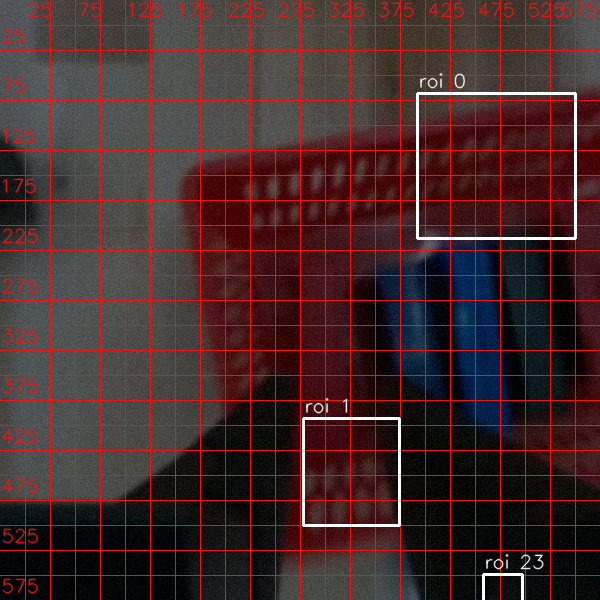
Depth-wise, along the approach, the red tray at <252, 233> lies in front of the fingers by 9.7 cm.
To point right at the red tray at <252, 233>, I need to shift 2.3 cm to the left and 1.0 cm up.
